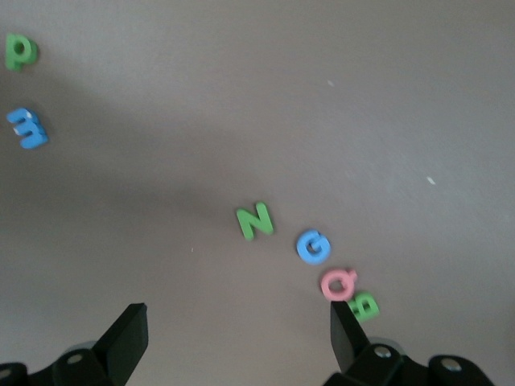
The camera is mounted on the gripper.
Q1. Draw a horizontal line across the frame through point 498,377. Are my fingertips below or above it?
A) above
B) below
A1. A

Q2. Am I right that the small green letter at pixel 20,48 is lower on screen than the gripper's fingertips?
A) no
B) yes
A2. A

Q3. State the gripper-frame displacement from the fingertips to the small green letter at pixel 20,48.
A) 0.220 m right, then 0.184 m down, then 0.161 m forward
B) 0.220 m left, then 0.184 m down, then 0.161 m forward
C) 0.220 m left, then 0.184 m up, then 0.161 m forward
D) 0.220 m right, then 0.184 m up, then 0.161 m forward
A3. C

